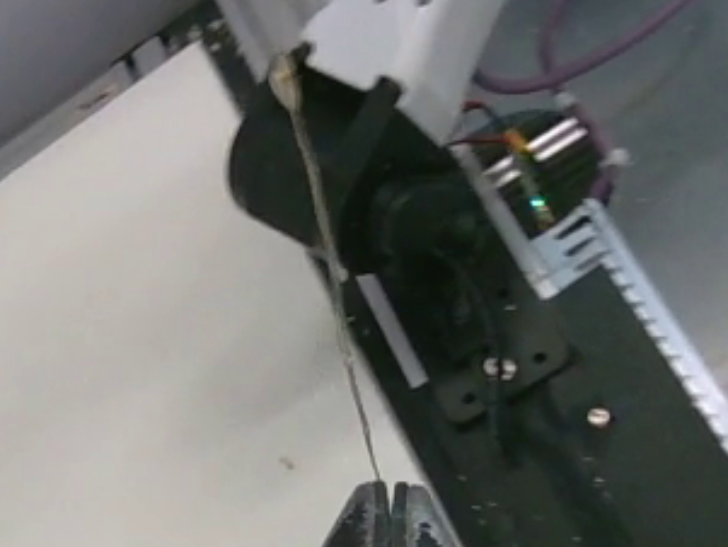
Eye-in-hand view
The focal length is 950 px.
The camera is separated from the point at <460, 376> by 18.7 inches.
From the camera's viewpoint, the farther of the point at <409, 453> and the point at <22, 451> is the point at <22, 451>.
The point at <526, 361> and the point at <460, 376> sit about 1.3 inches from each other.
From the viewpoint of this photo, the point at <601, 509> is 16.9 inches away.
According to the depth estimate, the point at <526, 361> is 18.3 inches from the camera.
